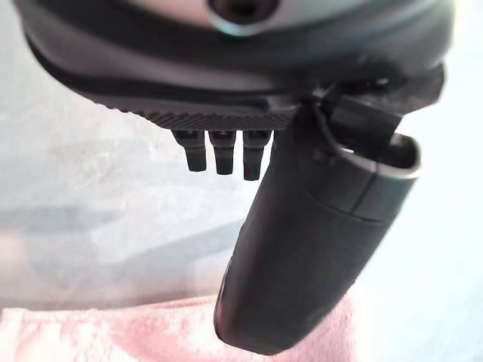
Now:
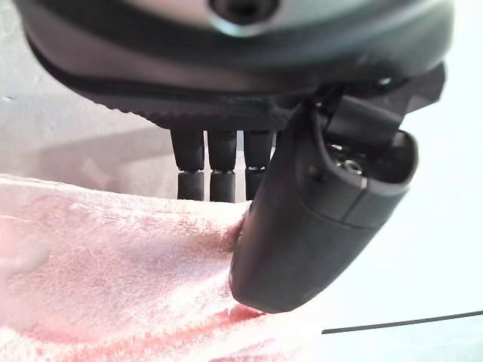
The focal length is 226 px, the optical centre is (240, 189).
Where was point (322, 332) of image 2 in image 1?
out of view
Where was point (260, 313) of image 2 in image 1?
out of view
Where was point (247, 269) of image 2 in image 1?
on the gripper
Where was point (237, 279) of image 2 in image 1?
on the gripper
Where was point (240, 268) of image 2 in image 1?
on the gripper
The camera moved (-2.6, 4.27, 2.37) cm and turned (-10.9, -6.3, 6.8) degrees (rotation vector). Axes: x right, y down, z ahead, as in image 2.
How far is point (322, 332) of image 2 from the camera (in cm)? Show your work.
In image 1: out of view, so can't triangulate
Depth ≈ 12.6 cm
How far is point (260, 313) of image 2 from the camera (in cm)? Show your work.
In image 1: out of view, so can't triangulate
Depth ≈ 12.5 cm
